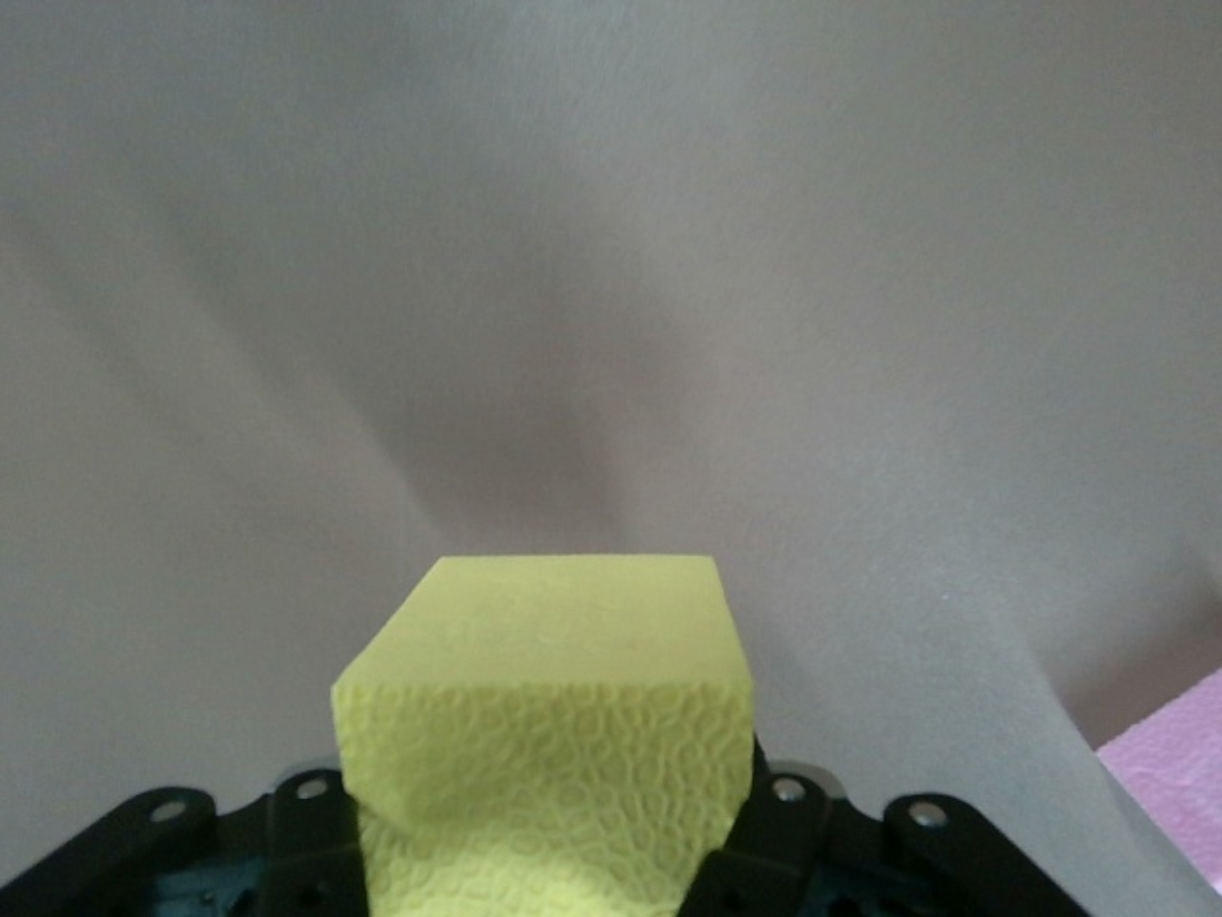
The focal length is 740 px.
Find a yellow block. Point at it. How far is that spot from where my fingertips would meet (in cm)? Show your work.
Where the fingertips would meet: pixel (570, 746), depth: about 16.4 cm
Yellow block: pixel (545, 717), depth: about 10.7 cm
Ahead = object depth - fingertip depth = 10.7 - 16.4 = -5.7 cm
Right of the fingertips: about 0.0 cm
Down from the fingertips: about -2.6 cm
Distance = sqrt(ahead^2 + right^2 + down^2) = sqrt((-5.7)^2 + 0.0^2 + (-2.6)^2) = 6.3 cm
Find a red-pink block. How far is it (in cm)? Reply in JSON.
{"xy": [1165, 759], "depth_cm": 23.3}
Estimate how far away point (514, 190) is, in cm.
23.6
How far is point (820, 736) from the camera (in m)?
0.26
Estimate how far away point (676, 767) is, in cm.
10.7
